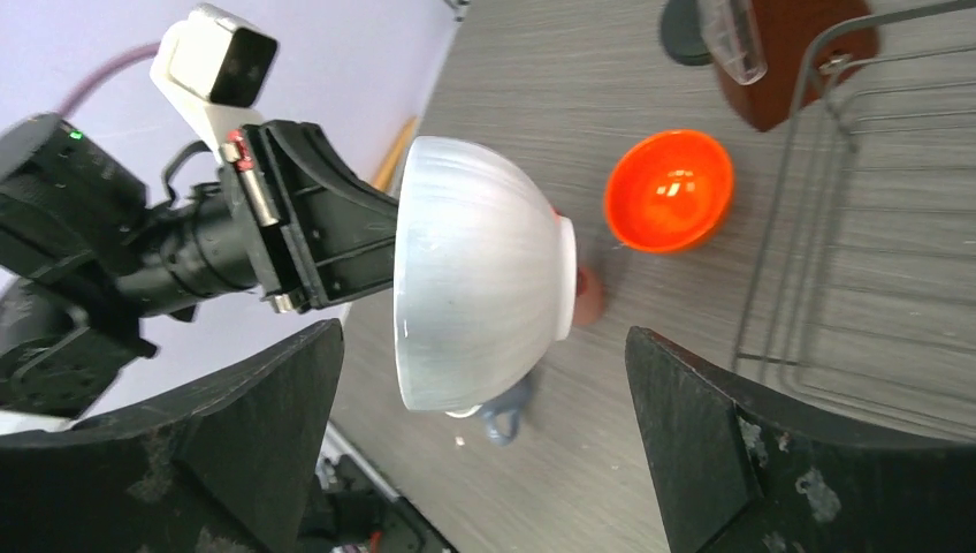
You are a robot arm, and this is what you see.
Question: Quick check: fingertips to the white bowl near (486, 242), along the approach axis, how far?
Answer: 1.4 inches

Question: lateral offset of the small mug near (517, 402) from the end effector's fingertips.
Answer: right 1.2 inches

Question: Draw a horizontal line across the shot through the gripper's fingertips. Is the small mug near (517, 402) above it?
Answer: no

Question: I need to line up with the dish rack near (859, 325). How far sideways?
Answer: right 10.7 inches

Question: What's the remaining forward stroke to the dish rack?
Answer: 4.8 inches

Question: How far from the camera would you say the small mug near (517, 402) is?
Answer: 20.1 inches

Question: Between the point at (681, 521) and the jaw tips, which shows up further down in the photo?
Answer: the point at (681, 521)

